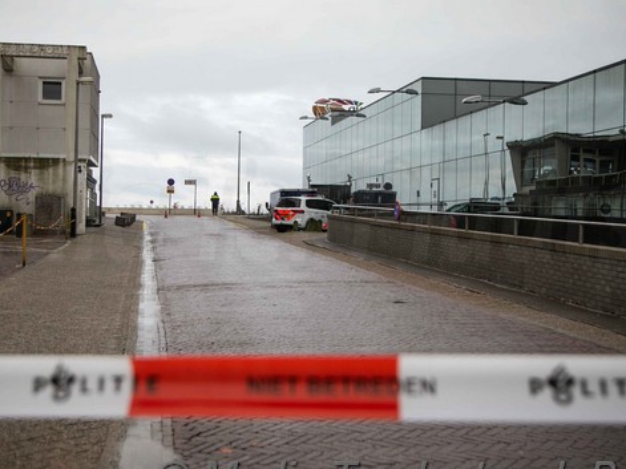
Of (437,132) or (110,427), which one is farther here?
(437,132)

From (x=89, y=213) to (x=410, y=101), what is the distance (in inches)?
808

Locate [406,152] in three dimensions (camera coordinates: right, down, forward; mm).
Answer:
(5611, -4993, 42551)

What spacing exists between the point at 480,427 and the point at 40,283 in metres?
10.5

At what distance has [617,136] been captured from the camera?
2093 cm

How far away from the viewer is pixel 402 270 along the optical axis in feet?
60.0

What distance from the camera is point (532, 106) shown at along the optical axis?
26.9m

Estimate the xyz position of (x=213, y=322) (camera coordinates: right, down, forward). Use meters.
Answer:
(-1.38, 1.21, 9.69)

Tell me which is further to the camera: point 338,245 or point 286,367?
point 338,245

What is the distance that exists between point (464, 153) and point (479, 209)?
9.92 metres

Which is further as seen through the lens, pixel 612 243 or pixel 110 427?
pixel 612 243

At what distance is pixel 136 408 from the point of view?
2848 millimetres

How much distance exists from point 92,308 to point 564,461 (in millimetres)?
7828

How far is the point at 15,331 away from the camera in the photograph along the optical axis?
8.34 m

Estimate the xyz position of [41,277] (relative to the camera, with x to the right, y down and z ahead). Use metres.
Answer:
(-5.73, 0.90, 14.58)

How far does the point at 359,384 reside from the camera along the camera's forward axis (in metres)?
2.92

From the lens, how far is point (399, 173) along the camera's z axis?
43.4 metres

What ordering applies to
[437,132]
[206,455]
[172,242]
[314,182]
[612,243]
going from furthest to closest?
[314,182], [437,132], [172,242], [612,243], [206,455]

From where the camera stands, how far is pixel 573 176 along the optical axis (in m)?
22.3

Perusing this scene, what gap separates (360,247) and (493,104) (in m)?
11.3

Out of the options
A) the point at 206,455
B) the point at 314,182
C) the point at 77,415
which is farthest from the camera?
the point at 314,182

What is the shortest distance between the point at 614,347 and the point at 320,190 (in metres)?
52.1

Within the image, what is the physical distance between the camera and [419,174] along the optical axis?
39.8 metres
